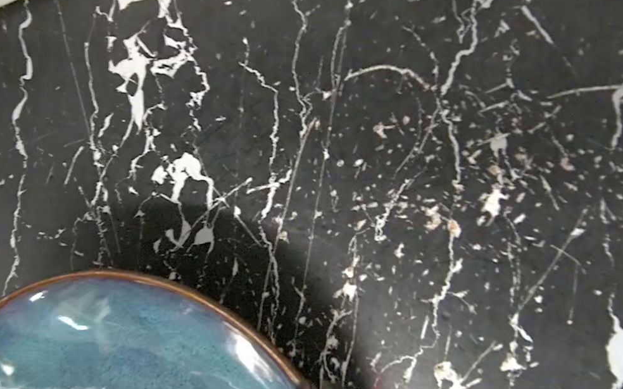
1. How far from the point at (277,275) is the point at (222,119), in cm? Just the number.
6.9
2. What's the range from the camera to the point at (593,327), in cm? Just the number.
16.4
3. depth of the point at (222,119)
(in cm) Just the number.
19.0
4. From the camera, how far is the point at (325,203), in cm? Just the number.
18.3
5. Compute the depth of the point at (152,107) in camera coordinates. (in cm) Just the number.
19.7
